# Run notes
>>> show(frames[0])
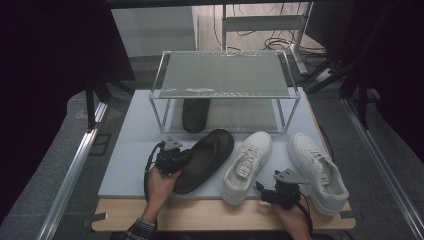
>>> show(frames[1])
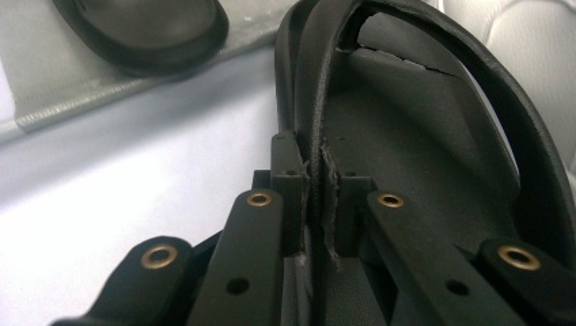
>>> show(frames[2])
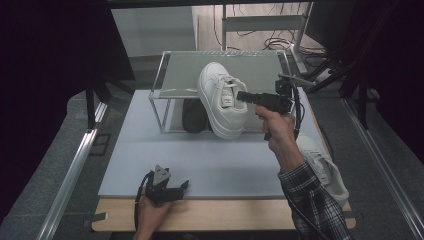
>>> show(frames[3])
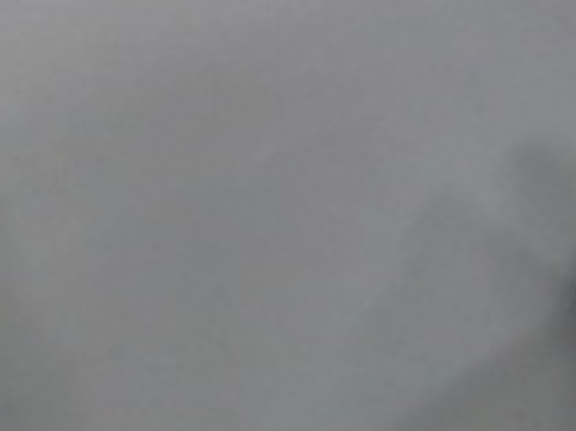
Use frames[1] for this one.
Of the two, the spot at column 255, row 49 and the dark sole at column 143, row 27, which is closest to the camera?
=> The dark sole at column 143, row 27
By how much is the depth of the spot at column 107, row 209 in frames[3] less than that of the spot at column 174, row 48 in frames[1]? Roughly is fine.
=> 6 cm
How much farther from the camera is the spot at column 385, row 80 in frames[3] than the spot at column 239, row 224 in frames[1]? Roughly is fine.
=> 6 cm
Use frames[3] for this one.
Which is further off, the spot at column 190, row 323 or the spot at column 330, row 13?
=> The spot at column 330, row 13
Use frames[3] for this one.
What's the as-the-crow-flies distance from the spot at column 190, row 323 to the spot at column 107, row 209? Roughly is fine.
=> About 2 cm
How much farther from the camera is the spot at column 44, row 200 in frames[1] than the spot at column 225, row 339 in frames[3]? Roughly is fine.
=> 5 cm
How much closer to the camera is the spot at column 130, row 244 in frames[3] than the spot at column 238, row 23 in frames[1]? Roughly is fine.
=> 13 cm
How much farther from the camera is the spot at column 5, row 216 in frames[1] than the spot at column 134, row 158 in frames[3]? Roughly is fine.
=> 4 cm
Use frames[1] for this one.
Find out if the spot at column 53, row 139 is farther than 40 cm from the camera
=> No
